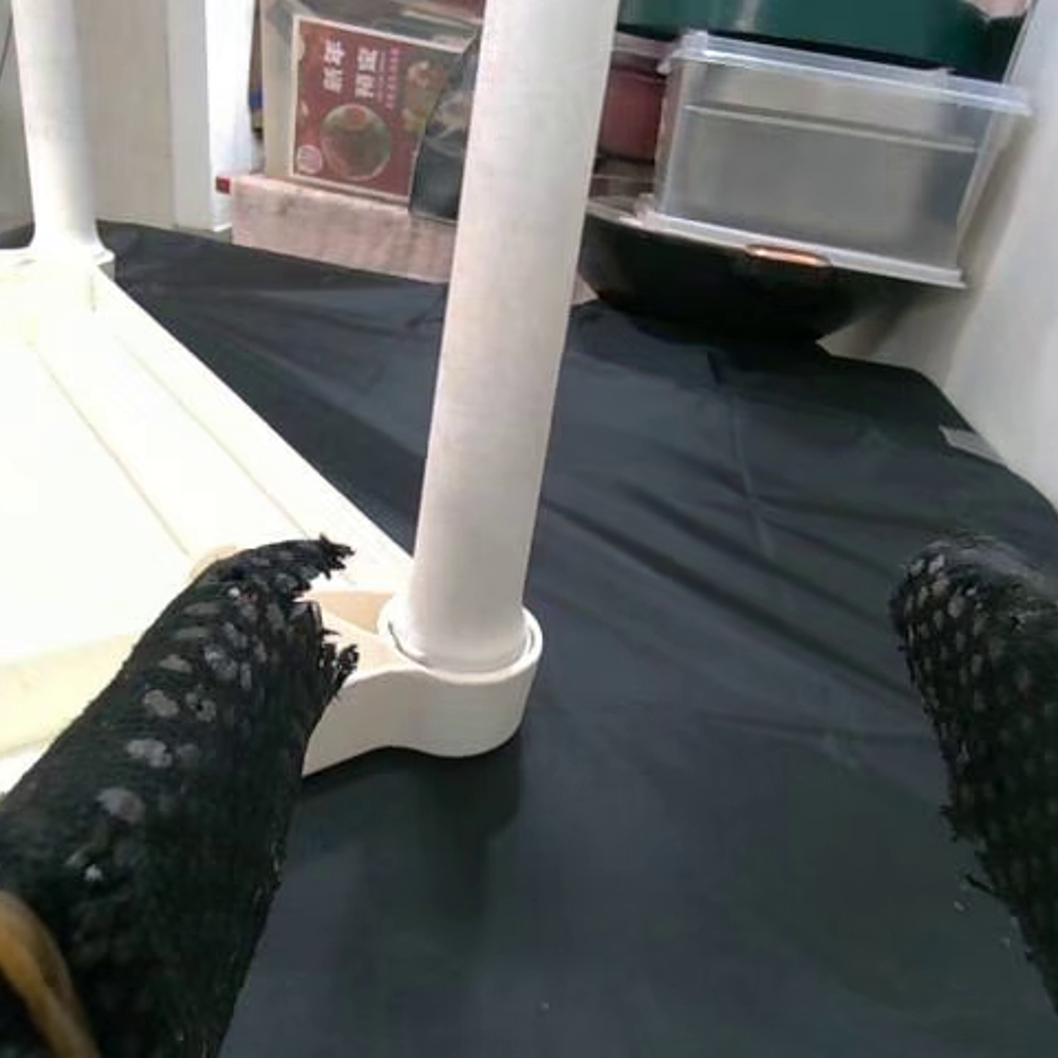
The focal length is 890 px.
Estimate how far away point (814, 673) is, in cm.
37.5
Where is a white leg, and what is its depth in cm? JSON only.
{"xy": [545, 49], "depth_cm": 20.3}
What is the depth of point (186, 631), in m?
0.08
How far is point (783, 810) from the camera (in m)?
0.30
